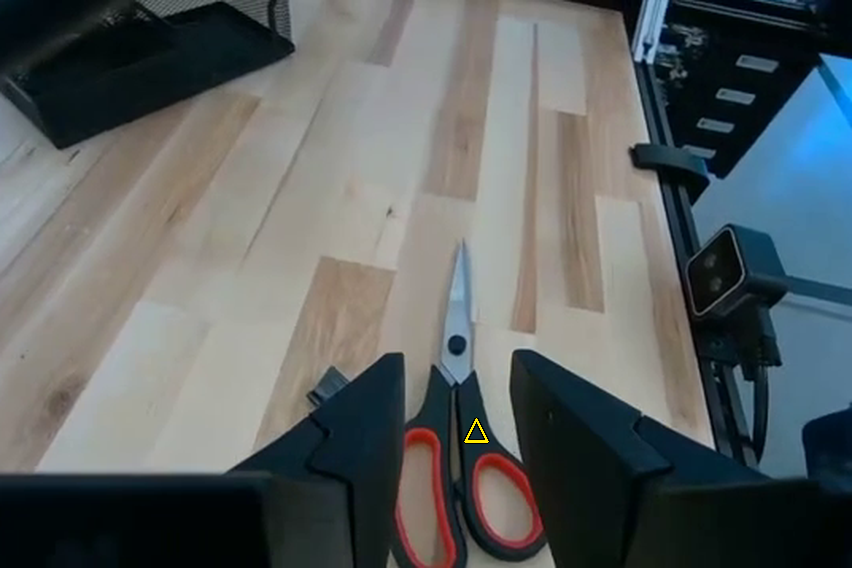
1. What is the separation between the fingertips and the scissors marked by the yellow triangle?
Right now, the scissors marked by the yellow triangle is 6.2 inches from the gripper tips.
